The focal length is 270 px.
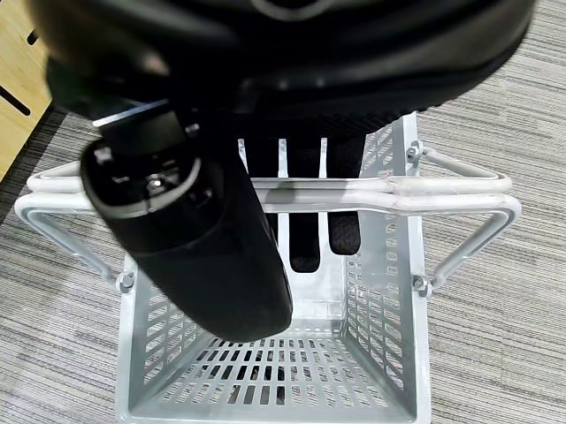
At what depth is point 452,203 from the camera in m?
0.11

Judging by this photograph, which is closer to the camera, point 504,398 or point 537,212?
point 504,398

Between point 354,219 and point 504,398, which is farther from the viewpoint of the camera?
point 504,398

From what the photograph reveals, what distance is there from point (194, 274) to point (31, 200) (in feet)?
0.40

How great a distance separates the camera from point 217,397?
26.8cm

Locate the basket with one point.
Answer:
[416, 292]

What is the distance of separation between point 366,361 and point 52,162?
2.685 feet

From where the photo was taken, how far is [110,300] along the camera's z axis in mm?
568

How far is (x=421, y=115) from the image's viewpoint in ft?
2.31

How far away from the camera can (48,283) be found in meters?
0.58

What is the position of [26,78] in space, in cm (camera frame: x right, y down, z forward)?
(-55.6, -31.0, 57.0)

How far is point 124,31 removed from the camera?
0.04 m

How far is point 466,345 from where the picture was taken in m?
0.53

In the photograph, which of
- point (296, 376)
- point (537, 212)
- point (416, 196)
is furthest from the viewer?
point (537, 212)

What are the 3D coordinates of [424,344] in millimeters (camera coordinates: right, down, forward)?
(114, 100, 215)

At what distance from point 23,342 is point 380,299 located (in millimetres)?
713

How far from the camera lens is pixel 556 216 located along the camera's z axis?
0.61 meters
